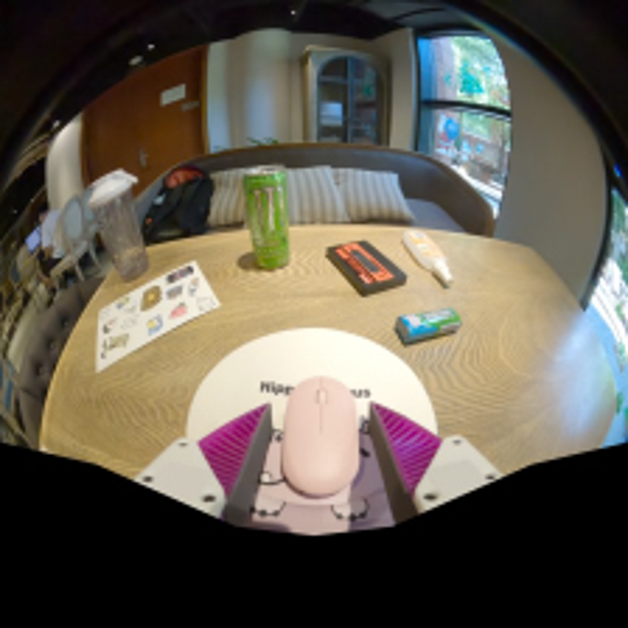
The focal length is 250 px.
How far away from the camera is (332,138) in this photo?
212.8 cm

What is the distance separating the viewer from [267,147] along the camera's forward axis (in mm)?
1186

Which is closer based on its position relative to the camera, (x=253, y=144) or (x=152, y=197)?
(x=152, y=197)

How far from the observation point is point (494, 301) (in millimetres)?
322

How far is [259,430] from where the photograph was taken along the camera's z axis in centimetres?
12.0

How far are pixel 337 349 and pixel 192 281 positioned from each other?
0.841 feet

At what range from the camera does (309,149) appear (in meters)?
1.196

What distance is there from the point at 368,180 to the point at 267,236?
1.039 metres

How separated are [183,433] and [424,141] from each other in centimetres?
255.8

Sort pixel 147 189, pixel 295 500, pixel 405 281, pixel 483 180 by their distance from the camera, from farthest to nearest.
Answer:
pixel 483 180, pixel 147 189, pixel 405 281, pixel 295 500

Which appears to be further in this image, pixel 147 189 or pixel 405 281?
pixel 147 189

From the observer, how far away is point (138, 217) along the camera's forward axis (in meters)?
0.931

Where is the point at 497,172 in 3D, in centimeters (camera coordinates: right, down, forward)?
(124.7, -96.0, 107.3)

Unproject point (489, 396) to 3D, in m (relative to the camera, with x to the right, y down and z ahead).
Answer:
(0.193, 0.092, 0.207)

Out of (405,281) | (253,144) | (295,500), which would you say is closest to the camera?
(295,500)

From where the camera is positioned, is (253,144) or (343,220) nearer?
(343,220)

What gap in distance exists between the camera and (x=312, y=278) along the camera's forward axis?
356 millimetres

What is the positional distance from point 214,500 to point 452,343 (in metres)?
0.290

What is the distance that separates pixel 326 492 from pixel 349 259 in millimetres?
315

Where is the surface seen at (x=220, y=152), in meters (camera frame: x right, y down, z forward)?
(-0.581, -0.989, 1.184)

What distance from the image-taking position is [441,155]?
63.70 inches

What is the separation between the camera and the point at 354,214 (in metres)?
1.063

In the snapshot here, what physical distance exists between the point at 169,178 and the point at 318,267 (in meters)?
1.379
